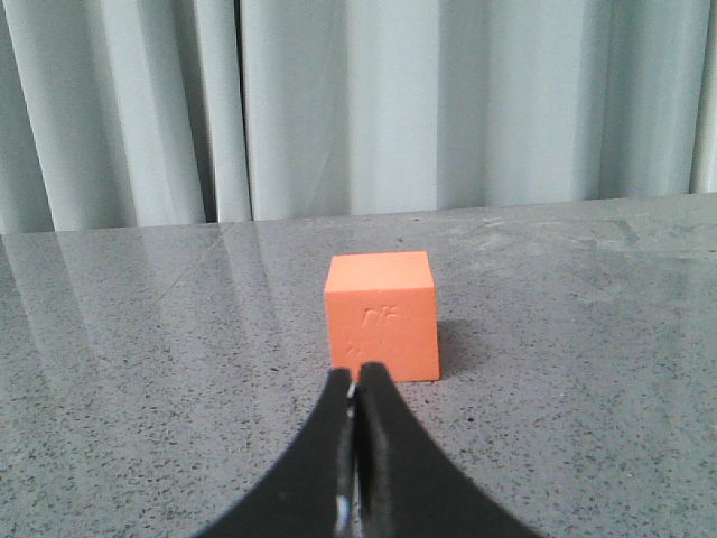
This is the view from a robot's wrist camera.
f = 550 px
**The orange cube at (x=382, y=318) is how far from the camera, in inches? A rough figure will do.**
12

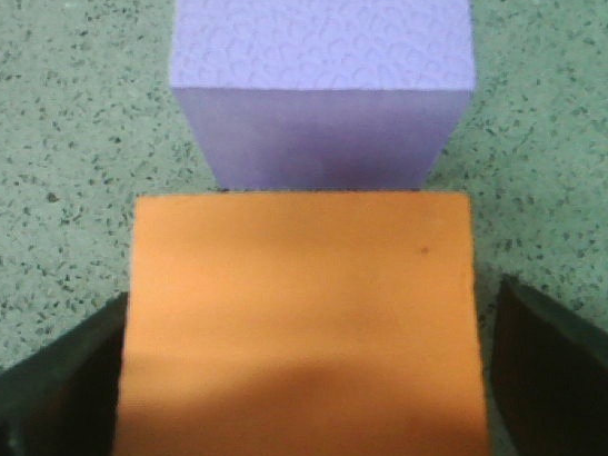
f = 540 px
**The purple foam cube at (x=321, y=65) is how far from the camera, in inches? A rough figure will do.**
4

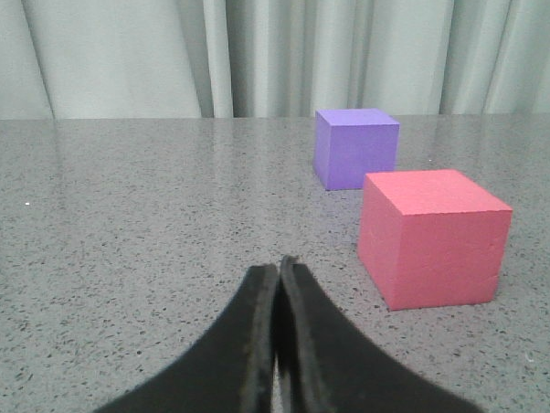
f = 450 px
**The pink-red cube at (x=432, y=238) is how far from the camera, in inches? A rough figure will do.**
9

